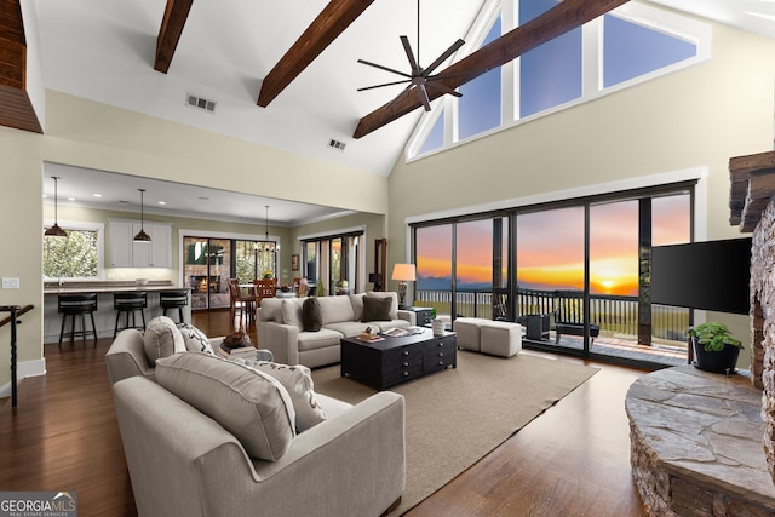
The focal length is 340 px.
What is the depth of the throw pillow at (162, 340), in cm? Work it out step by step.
Edge pixels: (152, 319), (169, 356)
Actual size ≈ 27.4 cm
Size in the image = √((169 − 152)² + (356 − 319)²) = 41 px
Distance from the camera = focal length × actual size ÷ size in the image = 340 × 27.4 ÷ 41 = 227.2 cm
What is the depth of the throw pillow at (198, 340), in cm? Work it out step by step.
Edge pixels: (177, 324), (215, 354)
Actual size ≈ 35.9 cm
Size in the image = √((215 − 177)² + (354 − 324)²) = 48 px
Distance from the camera = focal length × actual size ÷ size in the image = 340 × 35.9 ÷ 48 = 254.3 cm
